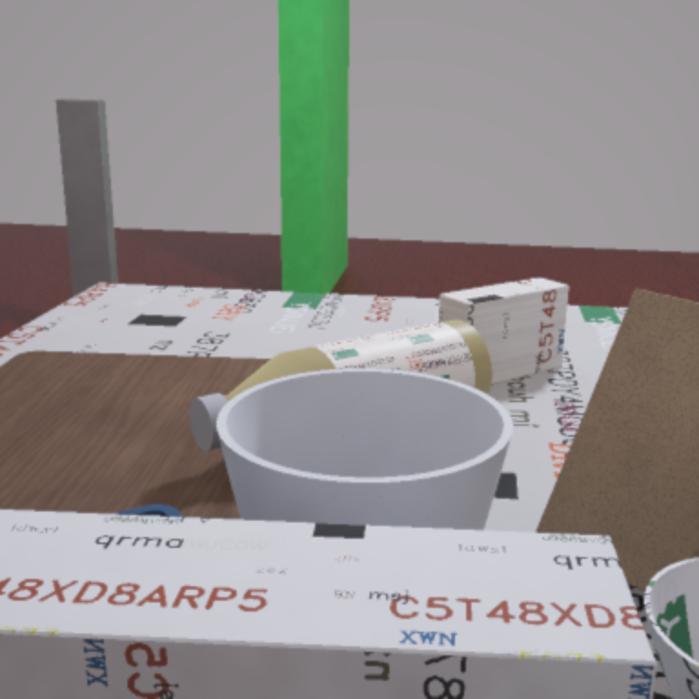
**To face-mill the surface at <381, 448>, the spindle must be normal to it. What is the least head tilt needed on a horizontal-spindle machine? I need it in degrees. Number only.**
12

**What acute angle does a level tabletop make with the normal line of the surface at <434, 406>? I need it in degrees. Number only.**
11

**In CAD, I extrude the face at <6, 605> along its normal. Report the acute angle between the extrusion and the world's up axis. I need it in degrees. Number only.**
0

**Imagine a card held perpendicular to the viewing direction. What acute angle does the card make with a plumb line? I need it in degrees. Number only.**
18

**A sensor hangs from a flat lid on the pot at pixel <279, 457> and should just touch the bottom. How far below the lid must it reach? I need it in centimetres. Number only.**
6.4

